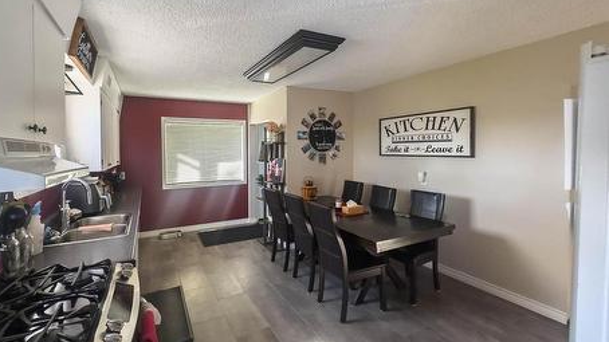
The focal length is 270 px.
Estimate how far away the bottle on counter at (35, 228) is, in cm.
159.0
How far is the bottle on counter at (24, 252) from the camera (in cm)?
138.6
